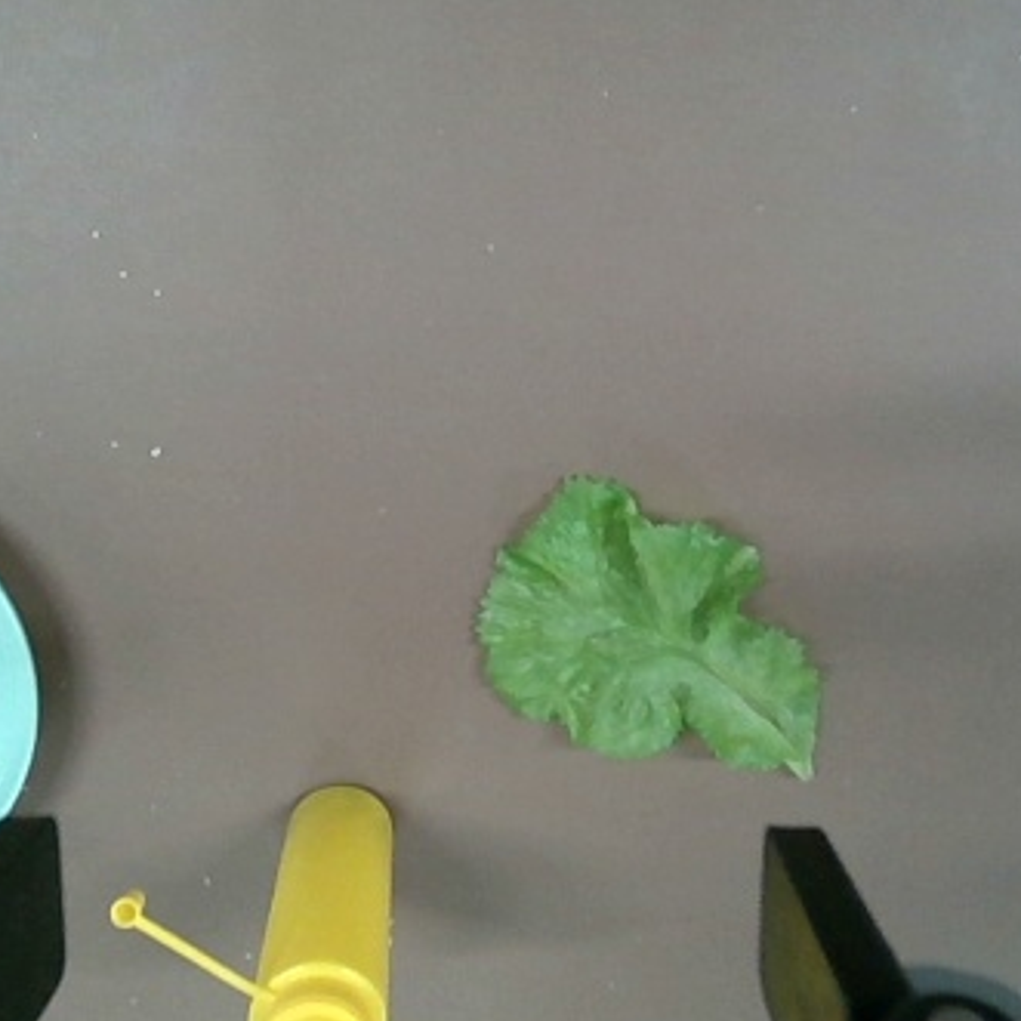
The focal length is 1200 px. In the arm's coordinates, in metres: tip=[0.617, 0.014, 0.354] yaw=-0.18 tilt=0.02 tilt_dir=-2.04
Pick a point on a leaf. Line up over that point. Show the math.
Leaf: pixel (621, 643)
Spot straight below the gripper: (472, 446)
Gap right in the picture ≈ 0.063 m
Gap up in the picture ≈ -0.086 m
Picture right, in the arm's axes = (cos(yaw), sin(yaw)) = (cos(-0.18), sin(-0.18)) = (0.984, -0.179)
Picture up, in the arm's axes = (-sin(yaw), cos(yaw)) = (0.179, 0.984)
Move = gap right × picture right + gap up × picture up = 0.063 × (0.984, -0.179) + (-0.086) × (0.179, 0.984) = (0.047, -0.096) m
New position = tip + move = (0.617, 0.014) + (0.047, -0.096) = (0.664, -0.082) m
Length of the move = √(0.047² + (-0.096)²) = 0.107 m
Lined up before moving (within 0.02 m)? 0.107 ≥ 0.02, so no
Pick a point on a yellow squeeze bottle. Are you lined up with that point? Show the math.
Yellow squeeze bottle: pixel (319, 1013)
Spot straight below the gripper: (472, 446)
Gap right in the picture ≈ -0.051 m
Gap up in the picture ≈ -0.171 m
Picture right, in the arm's axes = (cos(yaw), sin(yaw)) = (cos(-0.18), sin(-0.18)) = (0.984, -0.179)
Picture up, in the arm's axes = (-sin(yaw), cos(yaw)) = (0.179, 0.984)
Move = gap right × picture right + gap up × picture up = -0.051 × (0.984, -0.179) + (-0.171) × (0.179, 0.984) = (-0.081, -0.159) m
New position = tip + move = (0.617, 0.014) + (-0.081, -0.159) = (0.536, -0.145) m
Length of the move = √((-0.081)² + (-0.159)²) = 0.178 m
Lined up (within 0.02 m)? 0.178 ≥ 0.02, so no
